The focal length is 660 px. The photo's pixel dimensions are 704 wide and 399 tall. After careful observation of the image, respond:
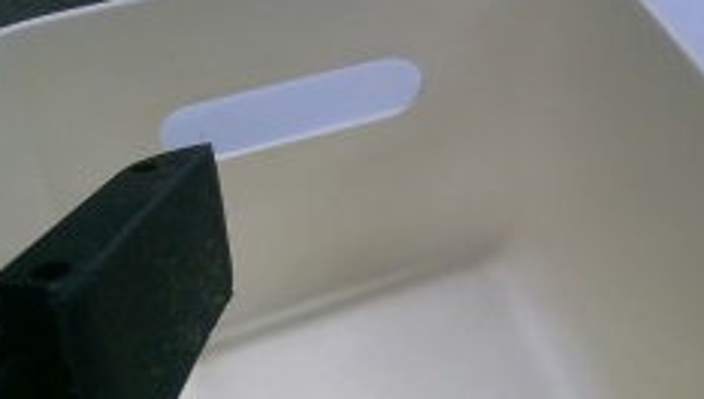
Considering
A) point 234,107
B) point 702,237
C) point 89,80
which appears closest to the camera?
point 702,237

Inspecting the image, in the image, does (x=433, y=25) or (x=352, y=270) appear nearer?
(x=433, y=25)

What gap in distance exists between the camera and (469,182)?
262mm

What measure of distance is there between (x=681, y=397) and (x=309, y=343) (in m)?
0.15

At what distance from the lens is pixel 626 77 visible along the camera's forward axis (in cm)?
17.6

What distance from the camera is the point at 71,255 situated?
7.4 centimetres

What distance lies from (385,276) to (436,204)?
0.04 meters

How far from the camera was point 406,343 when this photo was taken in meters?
0.27

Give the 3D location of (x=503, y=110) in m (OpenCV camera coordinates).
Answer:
(0.055, -0.032, 0.235)

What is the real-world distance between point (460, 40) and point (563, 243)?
88mm

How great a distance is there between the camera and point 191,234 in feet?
0.30

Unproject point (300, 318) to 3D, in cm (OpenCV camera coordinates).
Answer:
(-2.1, 5.1, 28.2)

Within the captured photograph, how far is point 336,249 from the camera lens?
270mm

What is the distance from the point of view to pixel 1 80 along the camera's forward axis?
0.600 ft

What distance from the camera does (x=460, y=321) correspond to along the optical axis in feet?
0.89

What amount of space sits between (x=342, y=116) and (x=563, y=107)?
0.15 meters

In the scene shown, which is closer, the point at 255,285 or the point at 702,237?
the point at 702,237

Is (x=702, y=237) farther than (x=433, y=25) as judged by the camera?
No

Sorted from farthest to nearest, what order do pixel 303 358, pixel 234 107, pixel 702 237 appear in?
pixel 234 107
pixel 303 358
pixel 702 237

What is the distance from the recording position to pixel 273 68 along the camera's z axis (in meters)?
0.20

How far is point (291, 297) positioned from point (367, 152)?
0.255 ft

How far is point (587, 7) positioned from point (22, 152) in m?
0.16

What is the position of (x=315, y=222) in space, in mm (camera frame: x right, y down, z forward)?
(-13, 9, 257)
